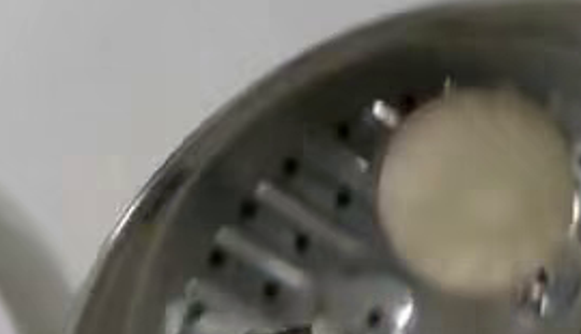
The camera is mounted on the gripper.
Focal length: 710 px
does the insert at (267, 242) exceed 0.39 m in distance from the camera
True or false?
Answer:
False.
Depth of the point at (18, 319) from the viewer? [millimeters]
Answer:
It's 427 mm away.
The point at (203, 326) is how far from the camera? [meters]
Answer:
About 0.29 m from the camera.
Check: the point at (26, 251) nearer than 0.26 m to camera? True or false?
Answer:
False.
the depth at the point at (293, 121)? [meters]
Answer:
Roughly 0.27 m.
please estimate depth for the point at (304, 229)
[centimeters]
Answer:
Depth: 28 cm.
